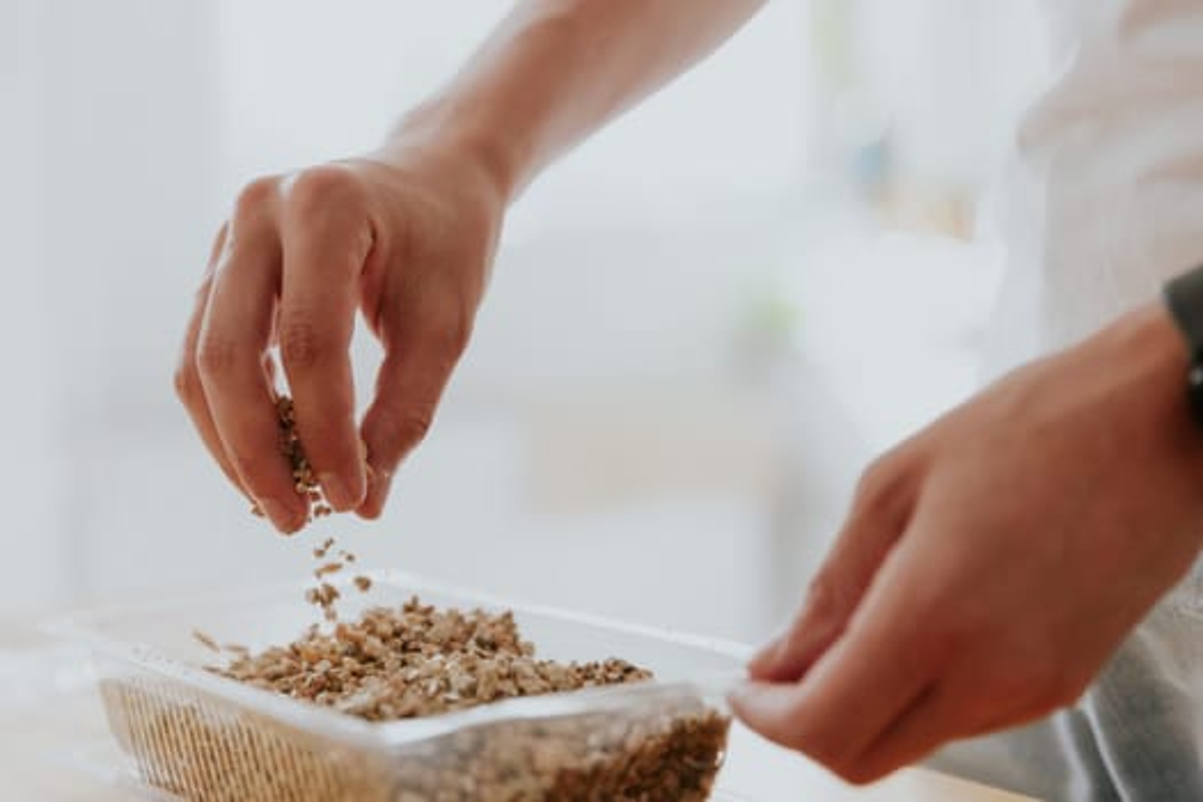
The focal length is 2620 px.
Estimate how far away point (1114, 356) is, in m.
0.57
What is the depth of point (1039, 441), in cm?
56.2
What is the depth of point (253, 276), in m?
0.72
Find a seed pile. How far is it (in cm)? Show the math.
Location: (418, 663)
Edges: (221, 672), (647, 672)
Apparent size = 647 − 221 = 426 px
Real size ≈ 11.5 cm
Distance = focal length × real size / apparent size = 2620 × 11.5 / 426 = 70.7 cm
